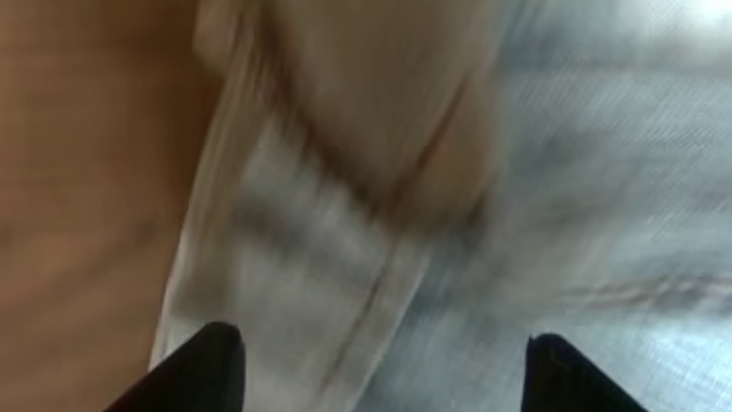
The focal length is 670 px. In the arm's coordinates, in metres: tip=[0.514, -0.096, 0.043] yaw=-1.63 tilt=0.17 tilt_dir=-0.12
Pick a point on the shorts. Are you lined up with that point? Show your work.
Shorts: pixel (714, 162)
Going straight down, the gripper lands at: (380, 221)
Offset right in the image ≈ 0.068 m
Offset up in the image ≈ 0.013 m
Image right, in the arm's axes = (cos(yaw), sin(yaw)) = (cos(-1.63), sin(-1.63)) = (-0.059, -0.998)
Image up, in the arm's axes = (-sin(yaw), cos(yaw)) = (0.998, -0.059)
Move = offset right · image right + offset up · image up = 0.068 · (-0.059, -0.998) + 0.013 · (0.998, -0.059) = (0.009, -0.069) m
Target = tip + move = (0.514, -0.096) + (0.009, -0.069) = (0.523, -0.165) m
Length of the move = √(0.009² + (-0.069)²) = 0.070 m
Lined up (within 0.02 m)? 0.070 ≥ 0.02, so no
